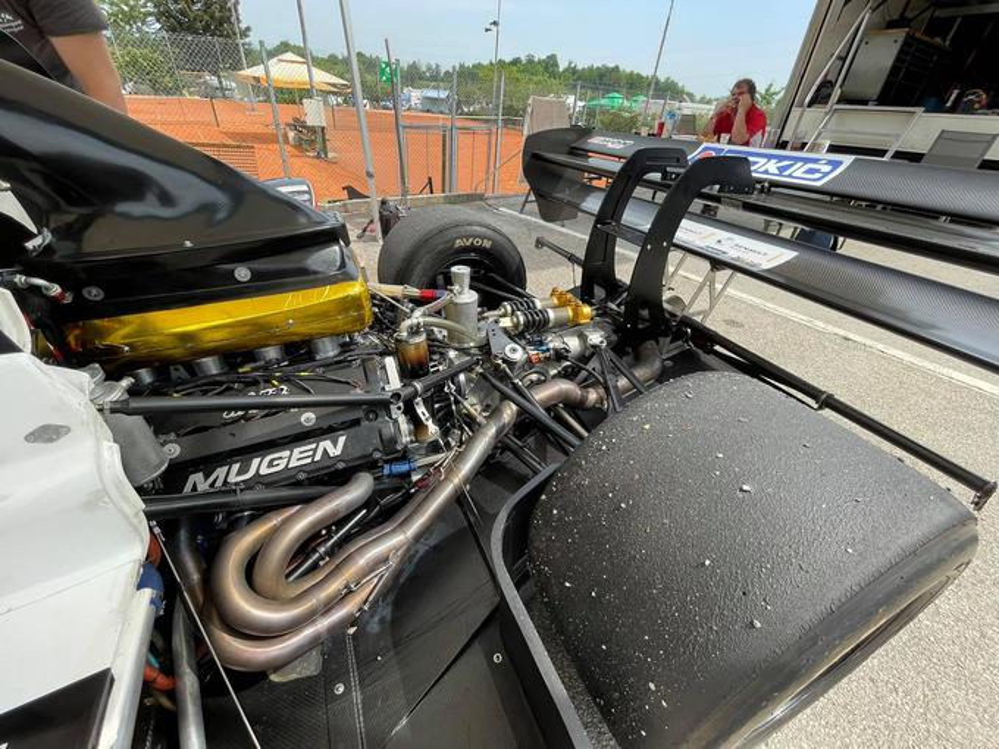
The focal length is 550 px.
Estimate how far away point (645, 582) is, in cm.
70.2
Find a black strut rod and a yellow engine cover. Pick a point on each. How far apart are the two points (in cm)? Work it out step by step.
Black strut rod: pixel (279, 400), depth ≈ 84.1 cm
Yellow engine cover: pixel (222, 325), depth ≈ 93.1 cm
Gap in the image plane ≈ 18.1 cm
Depth gap = 93.1 - 84.1 = 9.0 cm
Total distance = √(gap in the image plane² + depth gap²) = √(18.1² + 9.0²) = 20.2 cm
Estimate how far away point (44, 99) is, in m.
0.82
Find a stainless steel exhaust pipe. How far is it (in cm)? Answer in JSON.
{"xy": [362, 560], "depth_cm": 87.6}
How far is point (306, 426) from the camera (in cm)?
94.8
